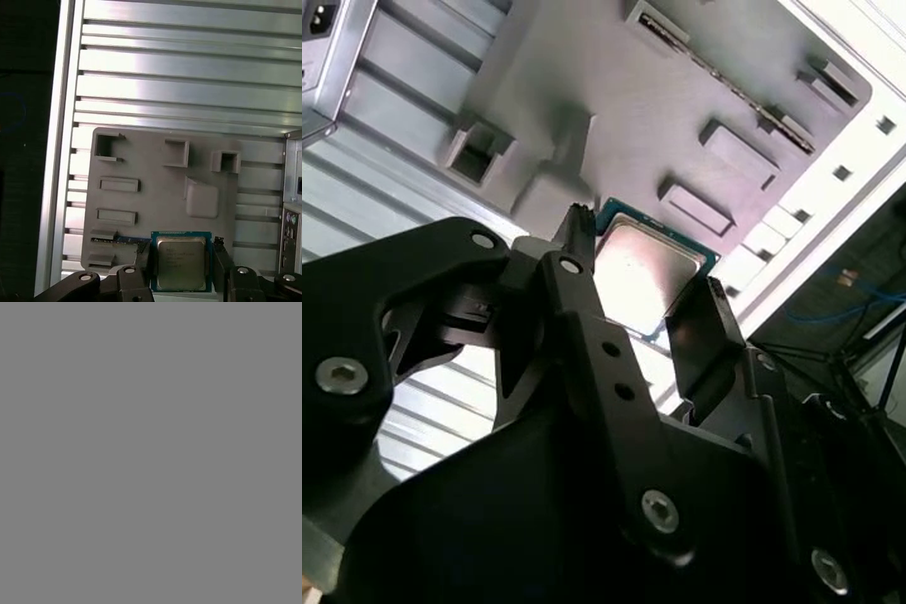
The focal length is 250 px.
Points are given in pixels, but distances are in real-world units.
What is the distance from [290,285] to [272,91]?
0.329 metres

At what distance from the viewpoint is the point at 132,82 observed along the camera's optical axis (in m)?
0.379

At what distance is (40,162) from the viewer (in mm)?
1268

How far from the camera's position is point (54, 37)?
129.4cm

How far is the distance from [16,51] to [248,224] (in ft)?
4.607

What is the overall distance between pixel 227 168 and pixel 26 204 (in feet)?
3.898

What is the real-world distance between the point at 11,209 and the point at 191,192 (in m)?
1.291

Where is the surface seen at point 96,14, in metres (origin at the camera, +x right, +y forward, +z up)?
(-0.083, 0.389, 0.211)

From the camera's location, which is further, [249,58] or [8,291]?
[8,291]

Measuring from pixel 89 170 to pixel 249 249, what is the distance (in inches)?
10.41

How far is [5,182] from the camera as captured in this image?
50.09 inches

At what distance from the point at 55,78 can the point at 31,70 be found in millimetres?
1035

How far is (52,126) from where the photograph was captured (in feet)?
1.264

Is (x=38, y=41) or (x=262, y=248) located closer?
(x=262, y=248)

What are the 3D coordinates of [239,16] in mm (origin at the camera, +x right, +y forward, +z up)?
(135, 372, 206)

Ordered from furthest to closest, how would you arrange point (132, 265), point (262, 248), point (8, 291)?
point (8, 291) > point (262, 248) > point (132, 265)

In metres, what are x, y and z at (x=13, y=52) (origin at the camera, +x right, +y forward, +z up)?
(-0.703, 1.310, 0.502)

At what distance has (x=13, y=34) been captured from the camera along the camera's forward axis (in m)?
1.315

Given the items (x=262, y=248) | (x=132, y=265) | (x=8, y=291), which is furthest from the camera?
(x=8, y=291)

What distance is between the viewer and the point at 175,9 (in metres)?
0.380

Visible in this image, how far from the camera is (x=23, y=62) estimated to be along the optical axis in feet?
4.273

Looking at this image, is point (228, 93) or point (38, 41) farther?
point (38, 41)

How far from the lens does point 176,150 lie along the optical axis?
0.362 m
